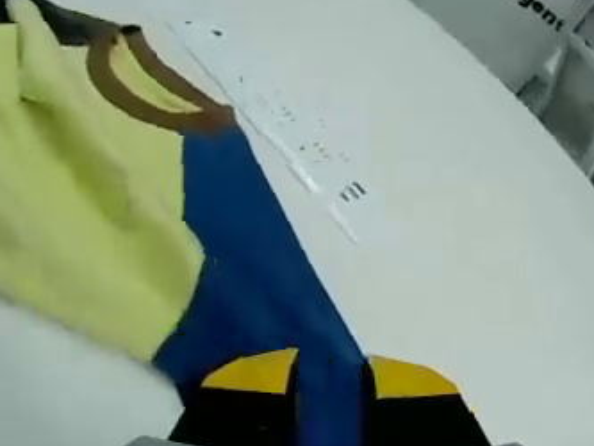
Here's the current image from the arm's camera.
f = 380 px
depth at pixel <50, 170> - 18.2 cm
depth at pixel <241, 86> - 29.9 cm
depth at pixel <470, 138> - 43.1 cm
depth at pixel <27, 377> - 13.2 cm
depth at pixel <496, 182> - 39.8 cm
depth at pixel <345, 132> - 32.2 cm
